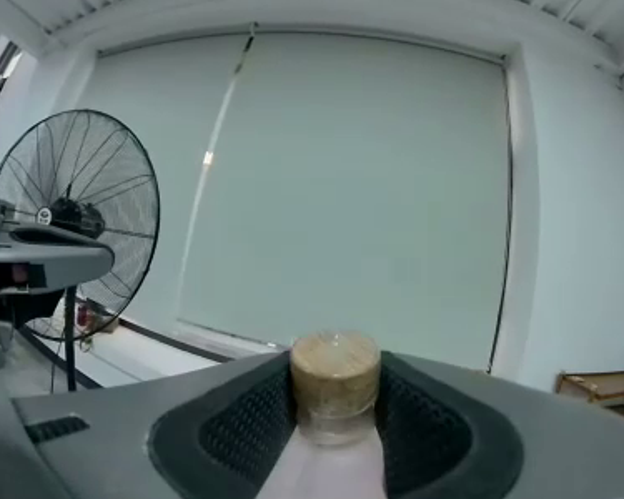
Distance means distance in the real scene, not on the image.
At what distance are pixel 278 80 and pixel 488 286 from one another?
1.660 meters

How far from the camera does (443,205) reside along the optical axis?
116.2 centimetres

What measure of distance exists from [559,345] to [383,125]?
1.451 m

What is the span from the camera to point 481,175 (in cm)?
113.2

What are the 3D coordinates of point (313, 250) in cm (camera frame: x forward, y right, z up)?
(125.3, 0.8, -0.5)

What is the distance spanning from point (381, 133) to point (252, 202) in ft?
2.569

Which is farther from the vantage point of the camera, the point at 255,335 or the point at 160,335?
the point at 160,335

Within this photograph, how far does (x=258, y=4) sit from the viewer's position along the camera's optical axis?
3.880 ft

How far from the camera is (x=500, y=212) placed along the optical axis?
1116mm

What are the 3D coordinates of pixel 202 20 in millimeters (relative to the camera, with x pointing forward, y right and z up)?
(1328, -838, 1613)

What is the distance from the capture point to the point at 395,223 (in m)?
1.197

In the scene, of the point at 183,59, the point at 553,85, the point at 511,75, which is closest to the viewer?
the point at 553,85

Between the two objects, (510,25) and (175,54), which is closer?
(510,25)

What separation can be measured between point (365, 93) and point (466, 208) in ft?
2.775

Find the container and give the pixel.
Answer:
(321, 486)

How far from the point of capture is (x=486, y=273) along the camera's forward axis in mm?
1123

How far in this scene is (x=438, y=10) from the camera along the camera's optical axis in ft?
3.197

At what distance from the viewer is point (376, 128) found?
3.993 feet
